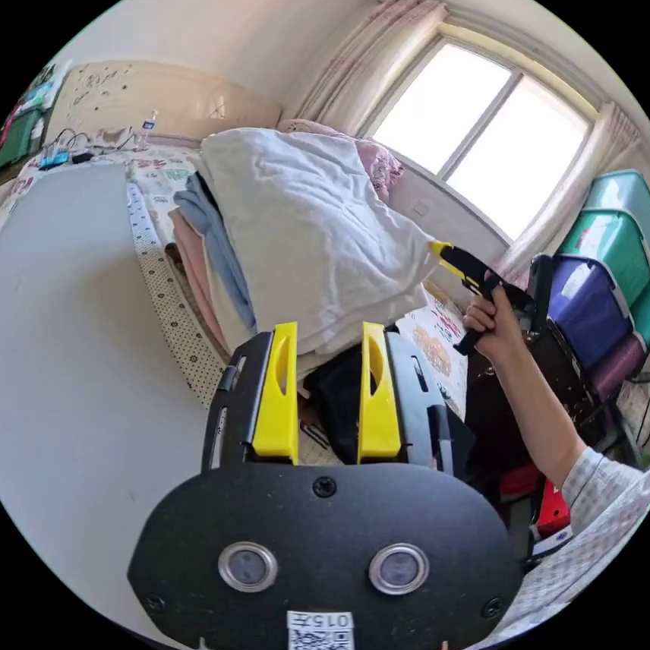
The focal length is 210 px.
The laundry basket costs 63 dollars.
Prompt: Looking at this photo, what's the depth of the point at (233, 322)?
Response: 29.9 cm

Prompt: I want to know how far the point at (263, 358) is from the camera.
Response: 9.4 cm

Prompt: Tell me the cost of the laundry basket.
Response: 63 dollars

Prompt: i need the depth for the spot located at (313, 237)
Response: 28.4 cm

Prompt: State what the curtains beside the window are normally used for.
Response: They are used to block light and give privacy.

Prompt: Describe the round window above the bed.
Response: The window is rectangular, not round.

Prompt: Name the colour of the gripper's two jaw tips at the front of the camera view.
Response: Yellow

